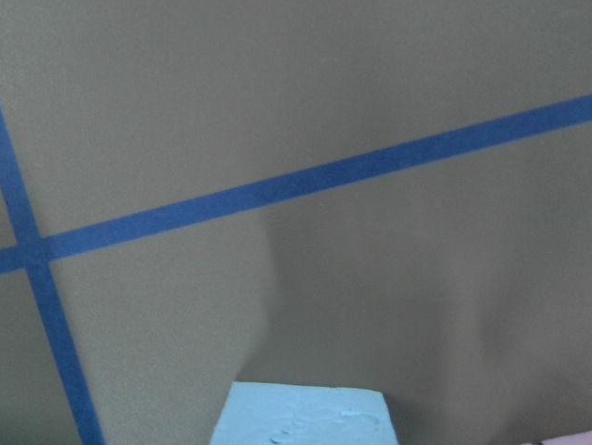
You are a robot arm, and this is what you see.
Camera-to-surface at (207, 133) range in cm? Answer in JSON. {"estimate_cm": 17.3}
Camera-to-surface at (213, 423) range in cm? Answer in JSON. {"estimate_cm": 18.4}
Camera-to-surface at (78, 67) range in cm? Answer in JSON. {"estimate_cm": 17.1}
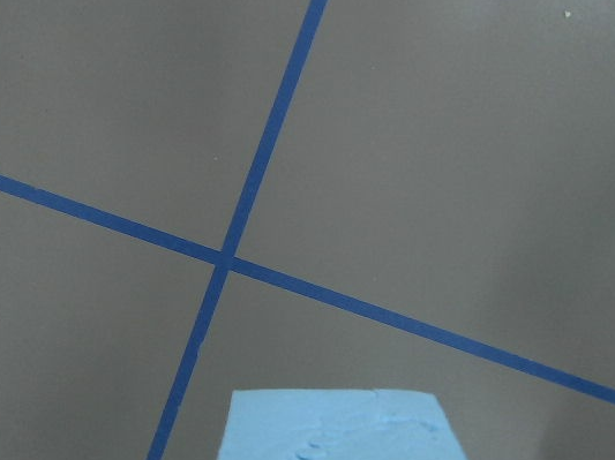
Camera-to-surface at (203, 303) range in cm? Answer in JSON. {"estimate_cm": 36.6}
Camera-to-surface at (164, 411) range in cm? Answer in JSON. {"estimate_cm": 37.6}
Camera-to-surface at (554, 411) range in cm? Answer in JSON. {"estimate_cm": 39.3}
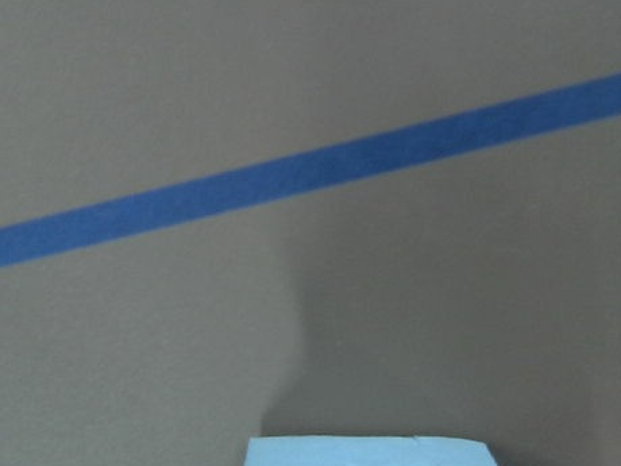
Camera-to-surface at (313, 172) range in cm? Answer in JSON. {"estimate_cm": 16.2}
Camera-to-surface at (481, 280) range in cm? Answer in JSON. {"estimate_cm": 16.3}
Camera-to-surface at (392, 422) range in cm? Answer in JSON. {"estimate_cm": 16.8}
